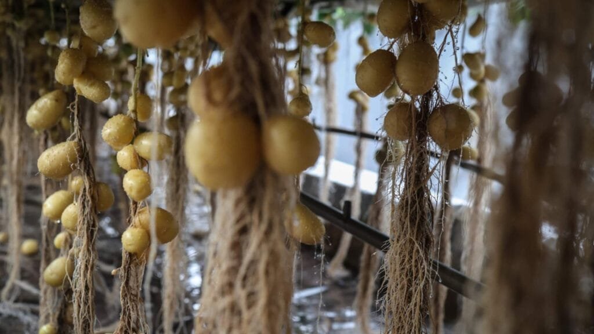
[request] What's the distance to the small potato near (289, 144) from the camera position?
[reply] Roughly 32.3 centimeters from the viewpoint.
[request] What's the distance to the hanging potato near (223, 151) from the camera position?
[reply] Roughly 32.3 centimeters from the viewpoint.
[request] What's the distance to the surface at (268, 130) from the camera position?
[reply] Roughly 32.9 centimeters from the viewpoint.
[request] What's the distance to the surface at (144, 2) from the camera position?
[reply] Roughly 33.7 centimeters from the viewpoint.
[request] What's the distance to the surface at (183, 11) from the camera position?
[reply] Roughly 33.8 centimeters from the viewpoint.
